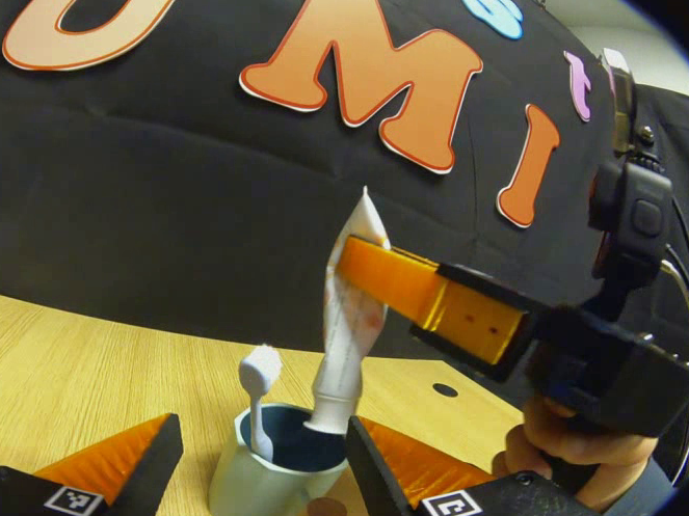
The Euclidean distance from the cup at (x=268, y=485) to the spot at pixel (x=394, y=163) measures 0.49m.
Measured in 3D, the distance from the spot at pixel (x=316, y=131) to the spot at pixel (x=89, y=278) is 0.41m.
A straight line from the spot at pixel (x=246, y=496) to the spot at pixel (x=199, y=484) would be 0.08m long.
